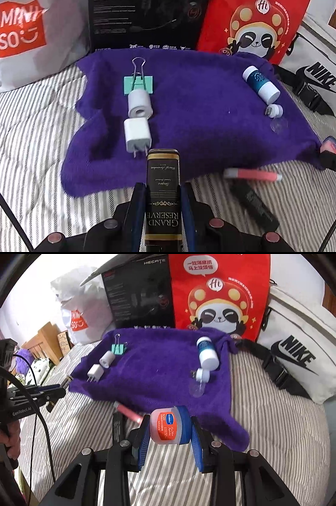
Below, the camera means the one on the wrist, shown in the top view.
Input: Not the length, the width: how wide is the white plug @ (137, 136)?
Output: 2.7 cm.
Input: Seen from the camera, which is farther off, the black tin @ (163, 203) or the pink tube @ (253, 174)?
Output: The pink tube.
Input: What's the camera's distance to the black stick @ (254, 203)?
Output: 18.4 cm.
